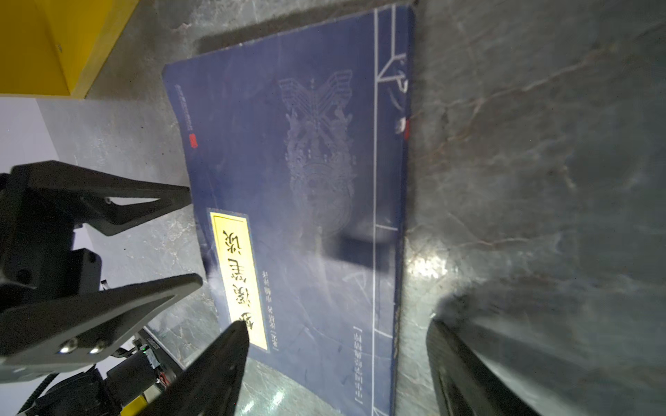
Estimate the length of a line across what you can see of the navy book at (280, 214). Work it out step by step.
Physical size ≈ 18.6 cm
Endpoints: (274, 368), (289, 31)
Size in the image = √((289 - 274)² + (368 - 31)²) = 337 px
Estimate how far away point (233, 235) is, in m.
0.143
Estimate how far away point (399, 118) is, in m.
0.081
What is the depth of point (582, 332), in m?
0.073
